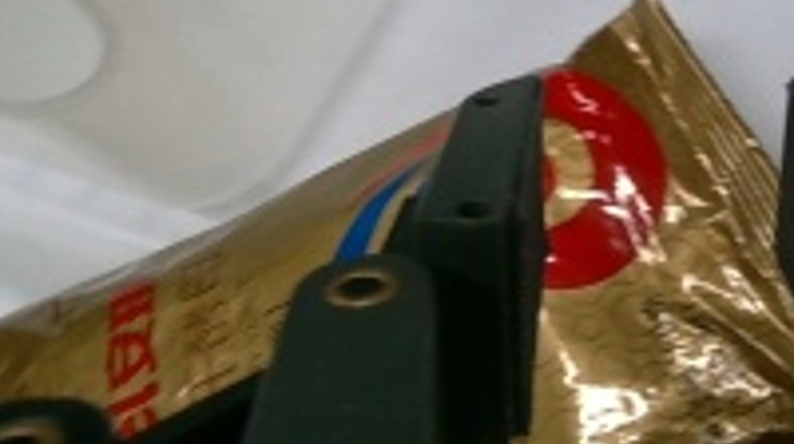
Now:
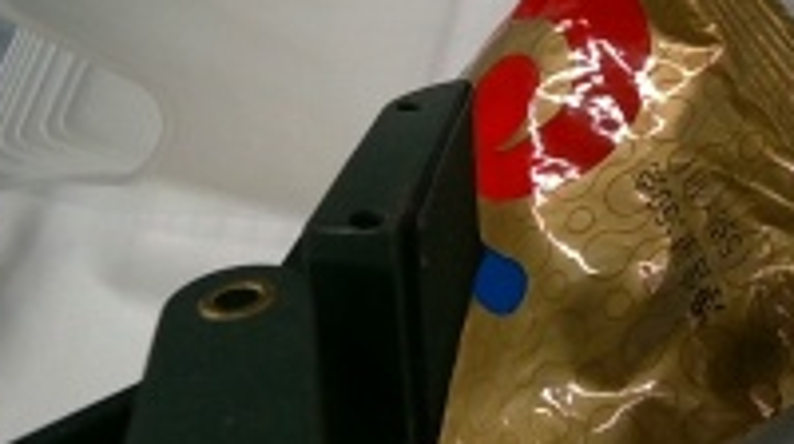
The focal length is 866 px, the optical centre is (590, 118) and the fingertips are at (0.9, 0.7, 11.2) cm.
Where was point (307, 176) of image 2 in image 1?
[198, 162]
